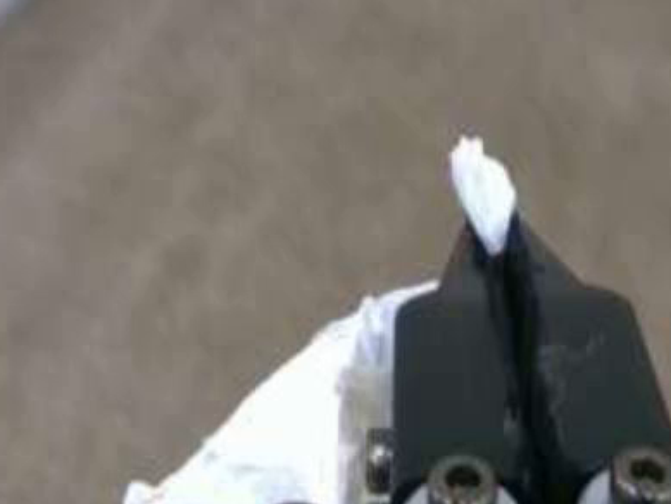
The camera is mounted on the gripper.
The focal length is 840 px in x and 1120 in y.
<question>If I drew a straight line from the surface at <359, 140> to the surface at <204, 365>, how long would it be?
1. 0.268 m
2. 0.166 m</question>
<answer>1</answer>
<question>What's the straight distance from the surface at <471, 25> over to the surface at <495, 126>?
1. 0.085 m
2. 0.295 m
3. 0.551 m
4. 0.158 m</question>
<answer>4</answer>
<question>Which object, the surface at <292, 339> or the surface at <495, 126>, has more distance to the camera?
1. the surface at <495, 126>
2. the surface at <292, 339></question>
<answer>1</answer>
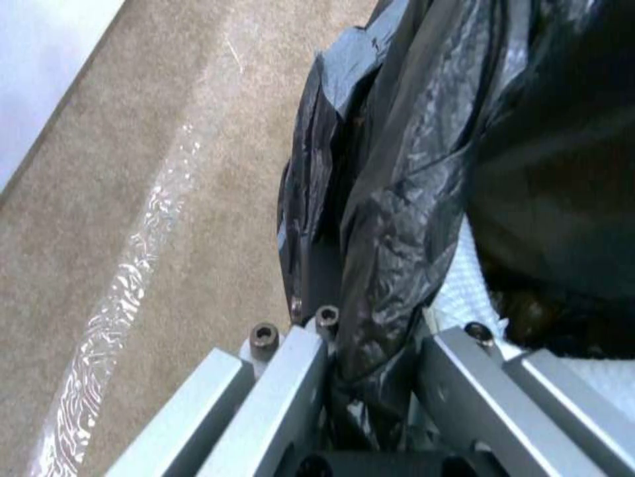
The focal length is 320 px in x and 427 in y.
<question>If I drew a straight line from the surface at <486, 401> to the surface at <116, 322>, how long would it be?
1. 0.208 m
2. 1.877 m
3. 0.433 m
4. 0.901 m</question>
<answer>3</answer>
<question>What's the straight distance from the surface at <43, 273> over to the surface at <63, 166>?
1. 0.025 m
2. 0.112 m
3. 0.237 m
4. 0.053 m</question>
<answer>2</answer>
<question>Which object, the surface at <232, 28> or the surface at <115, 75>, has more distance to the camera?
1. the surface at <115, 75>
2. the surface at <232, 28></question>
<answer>2</answer>
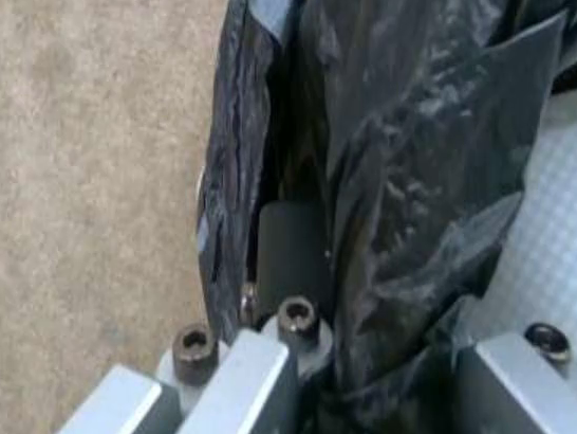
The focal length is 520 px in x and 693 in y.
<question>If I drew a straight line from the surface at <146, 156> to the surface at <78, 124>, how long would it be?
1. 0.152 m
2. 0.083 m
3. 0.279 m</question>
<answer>2</answer>
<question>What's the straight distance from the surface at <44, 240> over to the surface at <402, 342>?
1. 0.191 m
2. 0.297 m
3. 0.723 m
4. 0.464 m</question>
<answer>4</answer>
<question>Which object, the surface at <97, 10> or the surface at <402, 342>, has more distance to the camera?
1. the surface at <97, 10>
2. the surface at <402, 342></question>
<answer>1</answer>
